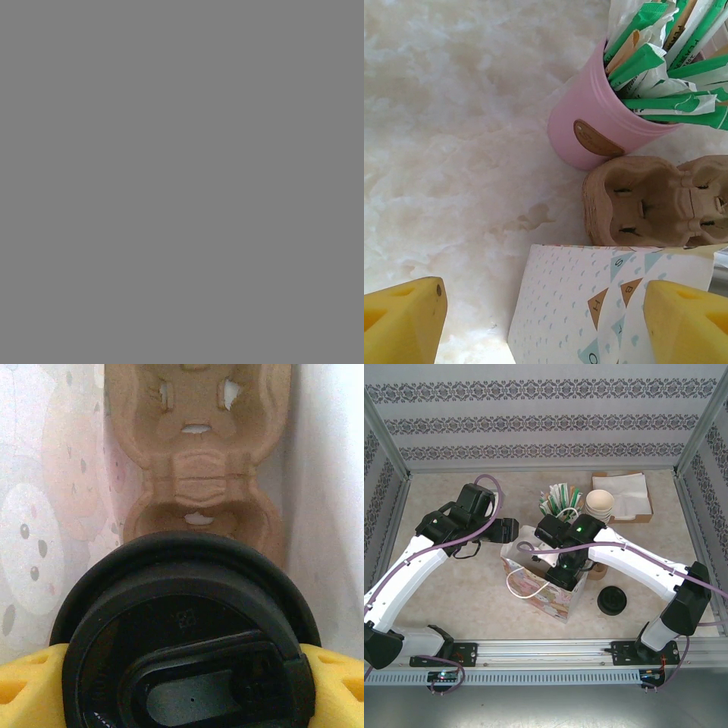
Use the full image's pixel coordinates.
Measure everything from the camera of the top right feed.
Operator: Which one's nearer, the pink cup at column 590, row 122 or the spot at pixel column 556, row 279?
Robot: spot at pixel column 556, row 279
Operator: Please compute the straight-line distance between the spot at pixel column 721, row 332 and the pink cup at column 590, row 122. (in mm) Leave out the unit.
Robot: 234
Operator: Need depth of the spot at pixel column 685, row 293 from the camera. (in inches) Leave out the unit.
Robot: 3.2
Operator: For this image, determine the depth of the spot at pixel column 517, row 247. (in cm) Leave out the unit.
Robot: 34.2
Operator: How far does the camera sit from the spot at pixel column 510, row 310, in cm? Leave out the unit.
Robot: 32.5
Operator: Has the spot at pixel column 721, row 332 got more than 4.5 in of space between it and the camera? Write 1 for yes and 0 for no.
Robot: 0
